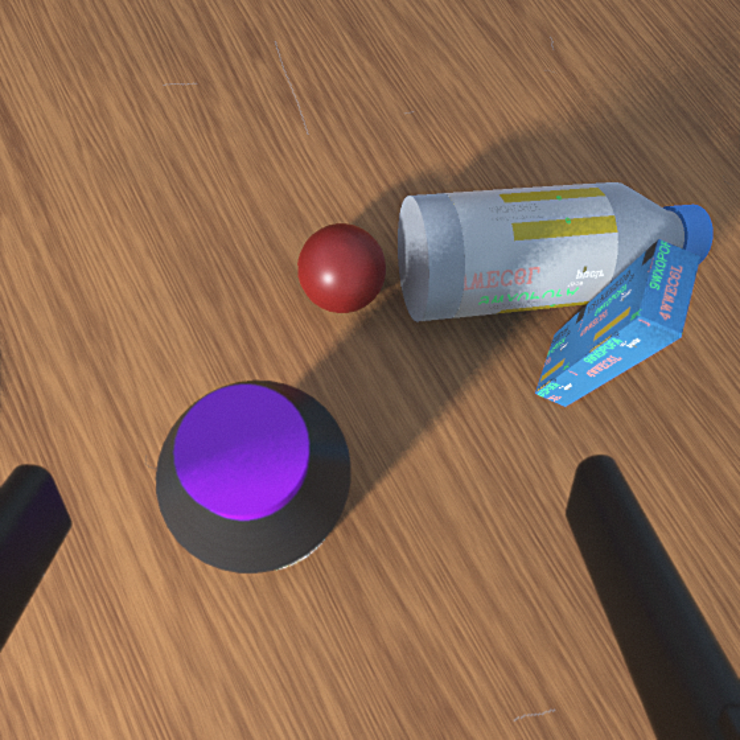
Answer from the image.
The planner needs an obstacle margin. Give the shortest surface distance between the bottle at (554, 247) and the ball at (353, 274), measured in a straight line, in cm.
1.1
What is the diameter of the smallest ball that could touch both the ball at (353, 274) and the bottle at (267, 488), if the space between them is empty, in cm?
5.6
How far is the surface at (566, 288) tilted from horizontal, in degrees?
70
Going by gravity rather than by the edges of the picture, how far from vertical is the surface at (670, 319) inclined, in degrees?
90
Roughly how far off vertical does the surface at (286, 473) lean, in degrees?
90
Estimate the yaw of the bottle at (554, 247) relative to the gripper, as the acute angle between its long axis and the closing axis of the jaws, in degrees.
8
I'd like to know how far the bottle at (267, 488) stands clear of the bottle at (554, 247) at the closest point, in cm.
7.0
